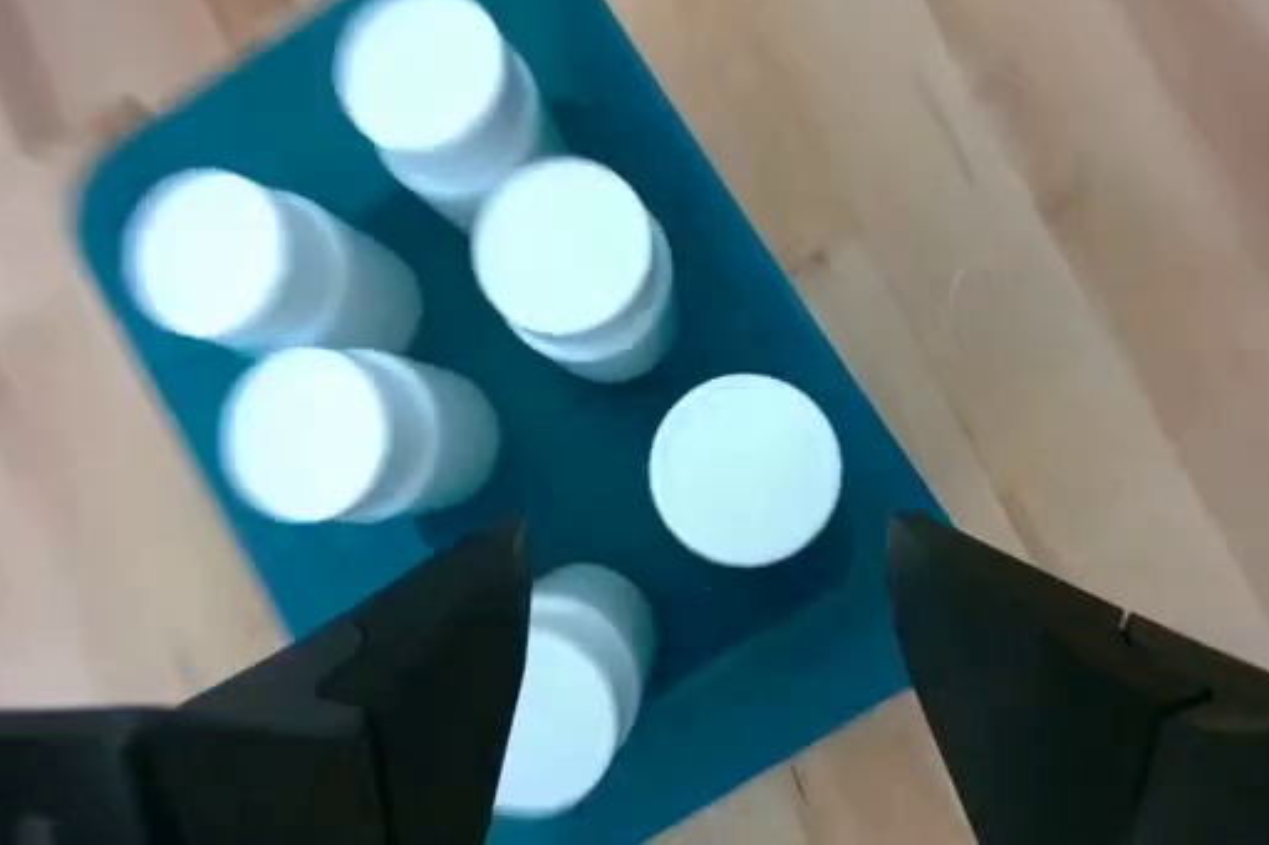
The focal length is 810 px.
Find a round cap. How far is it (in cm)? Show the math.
Pixel: (744, 459)
Endpoints: (650, 470), (841, 470)
Span in the image = 841 - 650 = 191 px
Physical span ~ 3.4 cm
Distance from the camera = focal length * physical span / span in the image = 810 * 3.4 / 191 = 14.4 cm
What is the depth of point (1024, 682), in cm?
7.4
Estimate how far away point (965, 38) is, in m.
0.219
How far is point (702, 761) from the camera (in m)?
0.161
